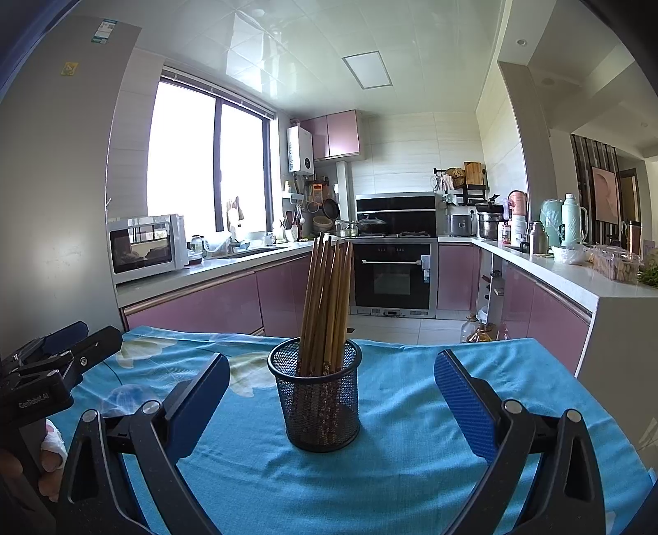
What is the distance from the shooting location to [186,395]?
0.243 feet

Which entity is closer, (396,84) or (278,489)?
(278,489)

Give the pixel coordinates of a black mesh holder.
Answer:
[318,401]

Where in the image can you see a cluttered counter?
[576, 264]

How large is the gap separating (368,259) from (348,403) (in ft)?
7.49

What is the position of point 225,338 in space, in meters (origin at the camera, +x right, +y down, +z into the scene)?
(-0.214, 0.109, 0.477)

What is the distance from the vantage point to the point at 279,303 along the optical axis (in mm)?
1481

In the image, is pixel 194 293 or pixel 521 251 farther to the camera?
pixel 521 251

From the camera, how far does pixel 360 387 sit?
326 millimetres

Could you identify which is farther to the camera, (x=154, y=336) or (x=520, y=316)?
(x=520, y=316)

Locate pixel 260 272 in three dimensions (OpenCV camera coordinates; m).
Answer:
(-0.370, -0.065, 1.304)

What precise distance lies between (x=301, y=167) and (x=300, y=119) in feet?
2.46

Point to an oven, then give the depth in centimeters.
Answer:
(393, 280), 240.6 centimeters

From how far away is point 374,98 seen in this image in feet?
6.87

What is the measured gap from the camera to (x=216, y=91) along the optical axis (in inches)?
57.71

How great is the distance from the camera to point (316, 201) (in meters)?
2.86

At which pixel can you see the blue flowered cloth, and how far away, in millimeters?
[411, 432], 229 millimeters

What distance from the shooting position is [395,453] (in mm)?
204

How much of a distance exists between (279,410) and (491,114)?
2653 mm

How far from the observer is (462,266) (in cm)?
210.2

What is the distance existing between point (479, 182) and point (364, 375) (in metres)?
2.79
